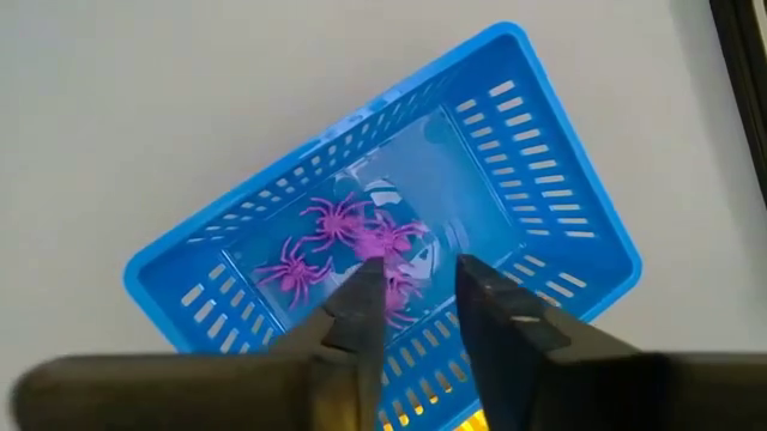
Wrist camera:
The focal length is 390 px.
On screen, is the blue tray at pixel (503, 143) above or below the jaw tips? Above.
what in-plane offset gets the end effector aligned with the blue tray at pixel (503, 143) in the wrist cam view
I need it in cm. 4.3 cm to the right, then 2.5 cm up.
